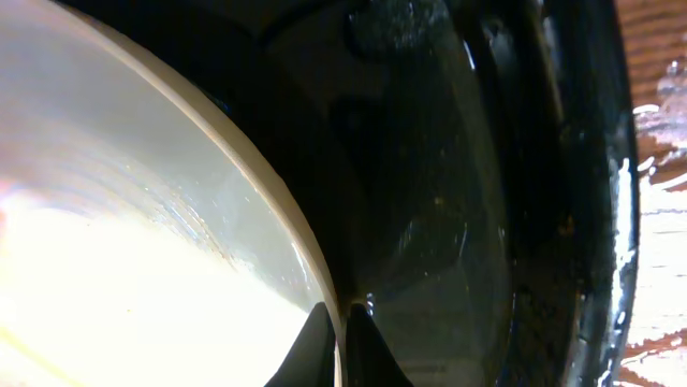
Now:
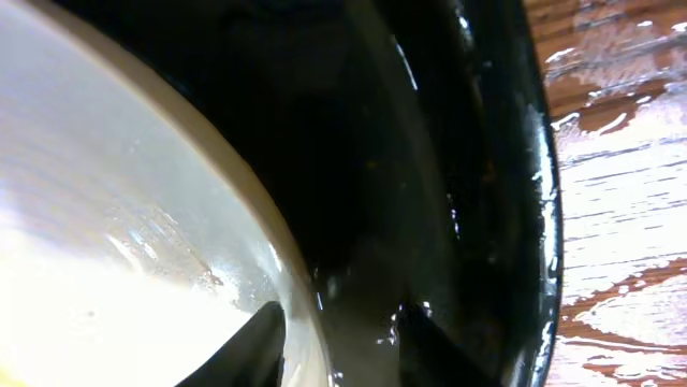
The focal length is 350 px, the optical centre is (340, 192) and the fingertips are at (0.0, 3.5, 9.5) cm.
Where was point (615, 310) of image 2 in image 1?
[666, 361]
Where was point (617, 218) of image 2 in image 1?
[672, 274]
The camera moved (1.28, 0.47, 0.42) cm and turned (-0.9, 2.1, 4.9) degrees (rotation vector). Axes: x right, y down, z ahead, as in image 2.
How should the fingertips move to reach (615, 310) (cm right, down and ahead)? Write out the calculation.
In image 1: (666, 361)
Lens distortion: small
Without the rotation = (666, 361) rotated by (0.9, -2.1, -4.9) degrees = (653, 322)
Shift in x = 653 - 615 = 38 px
Pixels from centre = 653 - 340 = 313 px
Depth = (focal length · move right - pixels from centre · move ahead) / shift = (350 · 1.28 - 313 · 0.42) / 38 = (448 - 131.46) / 38 = 316.54 / 38 = 8.3 cm
Right of the camera = (x - centre x) · depth / focal length = (615 - 340) · 8.3 / 350 = 6.5 cm
Down from the camera = (y - centre y) · depth / focal length = (310 - 192) · 8.3 / 350 = 2.8 cm
Offset = (right, down, depth) - fingertips = (6.5, 2.8, 8.3) - (0.0, 3.5, 9.5) = (6.5, -0.7, -1.2) cm
Between the fingers? no
